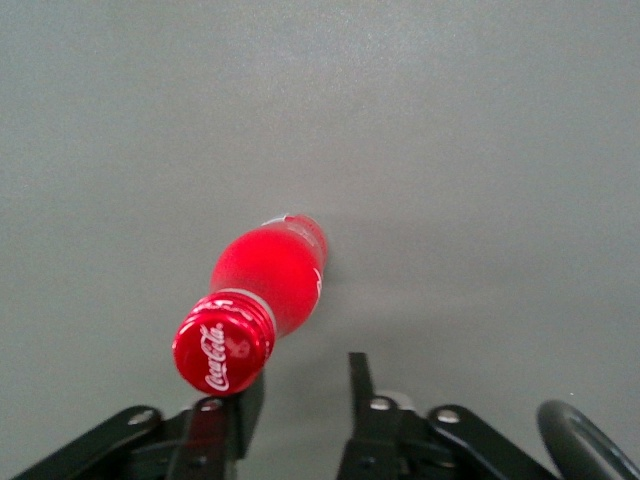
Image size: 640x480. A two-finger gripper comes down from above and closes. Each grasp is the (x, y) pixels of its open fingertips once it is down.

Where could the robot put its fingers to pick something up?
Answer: [[211, 239], [292, 369]]

